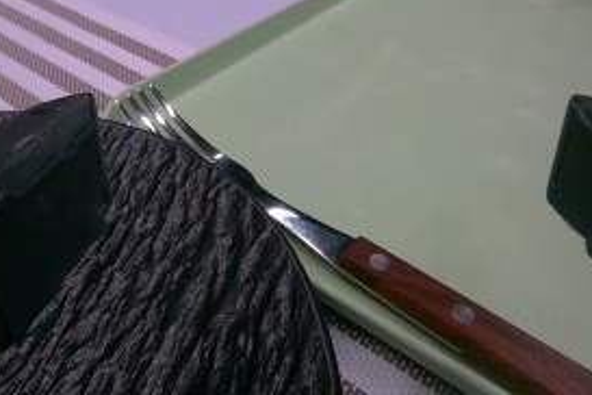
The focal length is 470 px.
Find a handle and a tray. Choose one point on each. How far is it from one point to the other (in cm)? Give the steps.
Handle: at (530, 367), depth ≈ 11.6 cm
Tray: at (382, 98), depth ≈ 23.0 cm
Gap in the image plane ≈ 7.7 cm
Depth gap = 23.0 − 11.6 = 11.4 cm
Distance = √(gap in the image plane² + depth gap²) = √(7.7² + 11.4²) = 13.8 cm
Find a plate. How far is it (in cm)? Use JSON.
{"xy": [181, 313], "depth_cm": 11.8}
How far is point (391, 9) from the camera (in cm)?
32.0
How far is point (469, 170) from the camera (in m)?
0.19
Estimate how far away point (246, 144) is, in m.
0.20
